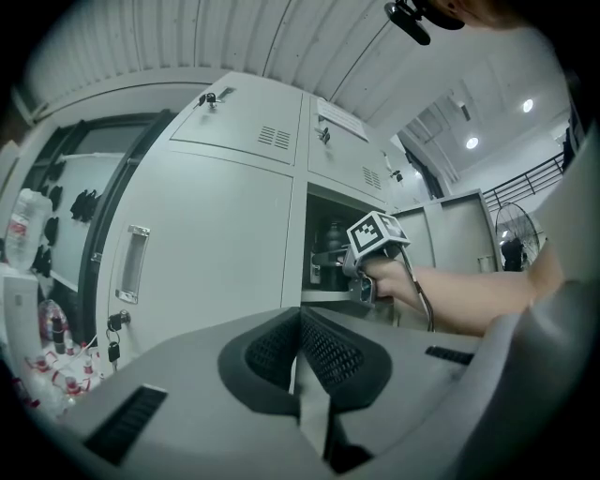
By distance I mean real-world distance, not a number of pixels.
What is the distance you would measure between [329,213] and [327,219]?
0.060 feet

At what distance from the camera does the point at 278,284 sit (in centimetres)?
20.8

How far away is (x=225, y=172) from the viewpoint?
21.7 centimetres

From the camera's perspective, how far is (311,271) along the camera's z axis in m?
0.36

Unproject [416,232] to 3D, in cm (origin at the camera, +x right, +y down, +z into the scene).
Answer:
(30.1, -1.8, 30.3)

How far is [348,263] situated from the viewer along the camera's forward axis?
25.2 cm

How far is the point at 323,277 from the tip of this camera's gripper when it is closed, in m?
0.24

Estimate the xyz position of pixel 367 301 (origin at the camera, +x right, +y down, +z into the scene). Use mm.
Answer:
(123, 114, 232)

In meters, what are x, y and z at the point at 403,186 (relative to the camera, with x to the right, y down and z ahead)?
(0.422, -0.215, 0.480)

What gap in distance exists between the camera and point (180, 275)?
0.522 ft

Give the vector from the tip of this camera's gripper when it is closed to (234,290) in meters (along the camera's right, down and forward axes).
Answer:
(-0.099, 0.019, 0.073)

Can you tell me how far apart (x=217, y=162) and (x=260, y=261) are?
191 millimetres

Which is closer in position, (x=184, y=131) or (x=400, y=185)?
(x=184, y=131)

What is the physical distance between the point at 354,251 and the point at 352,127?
51.7 centimetres

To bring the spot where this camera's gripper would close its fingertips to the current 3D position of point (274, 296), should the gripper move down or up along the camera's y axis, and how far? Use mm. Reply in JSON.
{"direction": "down", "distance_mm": 33}

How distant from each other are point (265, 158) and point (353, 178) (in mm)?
228

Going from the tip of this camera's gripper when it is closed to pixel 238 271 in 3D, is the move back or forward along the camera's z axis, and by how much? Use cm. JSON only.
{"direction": "forward", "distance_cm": 8.1}

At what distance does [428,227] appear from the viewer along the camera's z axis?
0.908ft

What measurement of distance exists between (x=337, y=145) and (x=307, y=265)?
35.8cm

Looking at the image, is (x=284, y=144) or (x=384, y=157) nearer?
(x=284, y=144)

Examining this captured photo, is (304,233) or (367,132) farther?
(367,132)

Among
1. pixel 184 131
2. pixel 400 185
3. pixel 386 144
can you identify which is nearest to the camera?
pixel 184 131

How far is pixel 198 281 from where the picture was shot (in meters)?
0.17

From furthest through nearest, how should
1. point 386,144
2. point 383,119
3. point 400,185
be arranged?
point 383,119
point 386,144
point 400,185

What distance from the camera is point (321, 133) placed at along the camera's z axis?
0.35 m

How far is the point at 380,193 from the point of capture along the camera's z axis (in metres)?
0.38

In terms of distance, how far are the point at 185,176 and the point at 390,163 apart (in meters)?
0.68
